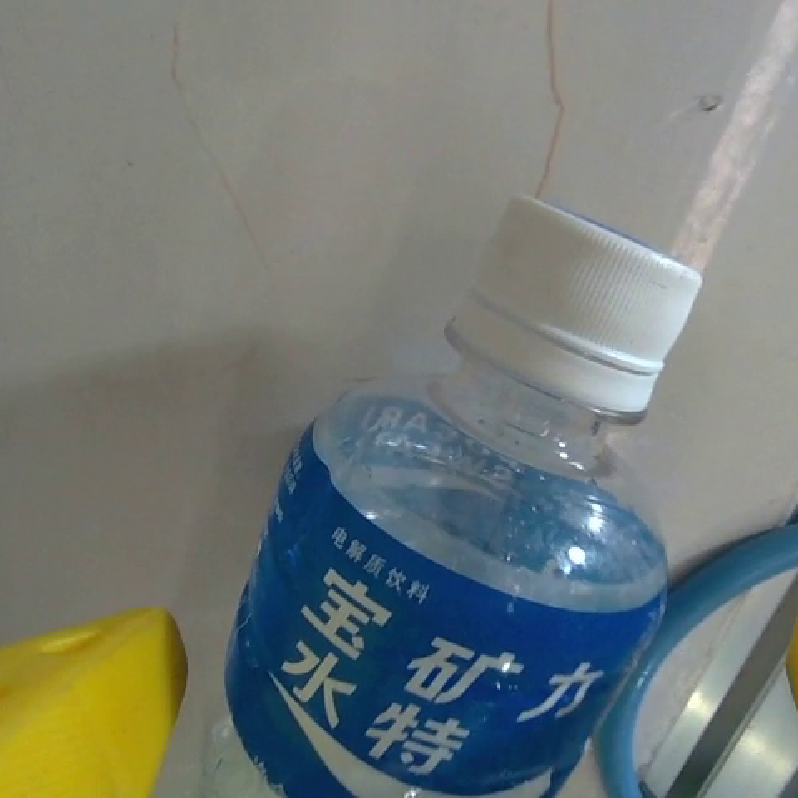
1. Left/right offset of the Pocari Sweat bottle at column 453, row 597 with respect to the end effector?
0.4cm to the left
2. Camera-to-Pocari Sweat bottle at column 453, row 597 range?
About 7.6cm
3. Homework: in the wrist camera image, how far above or below the gripper axis is the Pocari Sweat bottle at column 453, row 597?
1.8cm up
